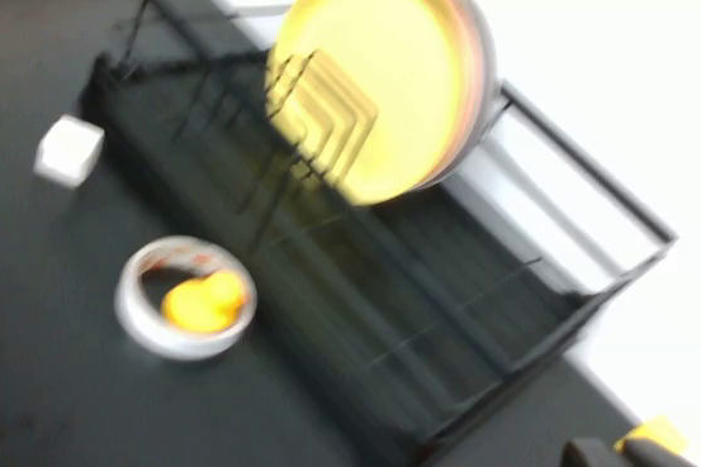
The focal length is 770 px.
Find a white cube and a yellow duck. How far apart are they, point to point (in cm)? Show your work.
White cube: pixel (71, 146), depth ≈ 57.3 cm
Yellow duck: pixel (203, 304), depth ≈ 52.9 cm
Offset across the image ≈ 15.6 cm
Depth offset = 57.3 − 52.9 = 4.4 cm
Total distance = √(offset across the image² + depth offset²) = √(15.6² + 4.4²) = 16.2 cm
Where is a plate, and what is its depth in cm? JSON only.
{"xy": [385, 25], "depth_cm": 65.7}
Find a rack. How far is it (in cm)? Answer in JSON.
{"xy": [406, 317], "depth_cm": 63.9}
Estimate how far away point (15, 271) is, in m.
0.515
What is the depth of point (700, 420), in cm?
69.2
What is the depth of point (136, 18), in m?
0.716
